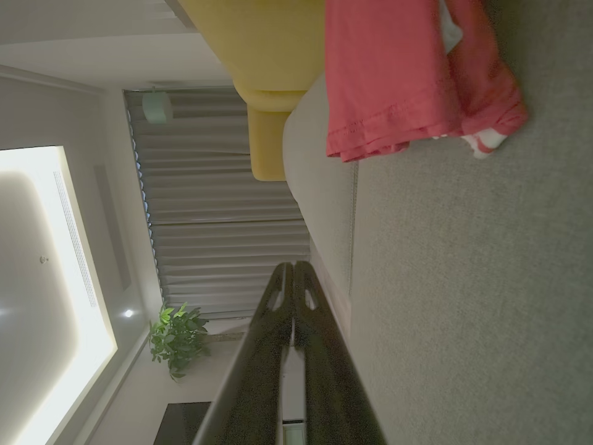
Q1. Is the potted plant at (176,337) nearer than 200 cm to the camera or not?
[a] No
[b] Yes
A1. [a] No

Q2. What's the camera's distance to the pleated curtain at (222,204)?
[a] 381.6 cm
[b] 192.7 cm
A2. [a] 381.6 cm

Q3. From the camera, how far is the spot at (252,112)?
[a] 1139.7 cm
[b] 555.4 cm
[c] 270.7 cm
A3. [c] 270.7 cm

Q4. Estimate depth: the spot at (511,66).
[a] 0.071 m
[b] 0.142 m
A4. [b] 0.142 m

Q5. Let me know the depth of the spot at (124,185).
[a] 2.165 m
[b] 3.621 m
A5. [b] 3.621 m

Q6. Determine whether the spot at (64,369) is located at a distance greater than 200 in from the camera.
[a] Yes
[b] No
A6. [b] No

